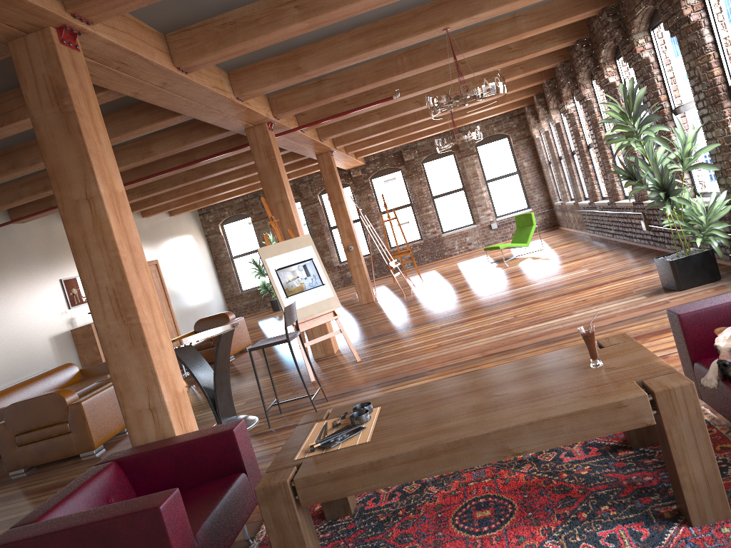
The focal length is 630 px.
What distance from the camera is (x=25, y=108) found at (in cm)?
528

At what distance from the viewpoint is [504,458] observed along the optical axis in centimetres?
243

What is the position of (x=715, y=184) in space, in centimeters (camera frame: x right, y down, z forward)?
(372, -64, 673)

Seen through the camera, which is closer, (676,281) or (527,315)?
(676,281)

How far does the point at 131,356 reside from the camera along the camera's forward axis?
3.72 metres

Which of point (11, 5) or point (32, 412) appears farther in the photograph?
point (32, 412)

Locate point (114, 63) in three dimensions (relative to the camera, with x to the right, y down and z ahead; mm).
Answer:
(-1802, -1300, 4541)

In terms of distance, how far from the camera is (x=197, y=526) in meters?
2.84

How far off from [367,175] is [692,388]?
1503 centimetres

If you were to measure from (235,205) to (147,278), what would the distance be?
45.8 ft

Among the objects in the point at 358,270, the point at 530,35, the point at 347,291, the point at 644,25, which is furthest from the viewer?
the point at 347,291

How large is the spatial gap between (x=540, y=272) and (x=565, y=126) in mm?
4497

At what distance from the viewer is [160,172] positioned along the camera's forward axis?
9093mm

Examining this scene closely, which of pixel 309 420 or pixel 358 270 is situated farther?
pixel 358 270

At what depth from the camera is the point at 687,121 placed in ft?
22.9

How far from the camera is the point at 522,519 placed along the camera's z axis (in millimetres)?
2762

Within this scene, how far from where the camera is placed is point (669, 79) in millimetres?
7190

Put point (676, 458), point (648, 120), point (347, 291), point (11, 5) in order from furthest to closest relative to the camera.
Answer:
point (347, 291)
point (648, 120)
point (11, 5)
point (676, 458)

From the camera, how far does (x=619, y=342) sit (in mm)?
3072

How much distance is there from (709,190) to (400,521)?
561cm

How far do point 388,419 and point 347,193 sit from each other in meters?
14.7

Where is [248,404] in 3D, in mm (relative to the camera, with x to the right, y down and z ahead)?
(-1232, 1691, 6676)

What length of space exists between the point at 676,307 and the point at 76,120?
11.3 feet
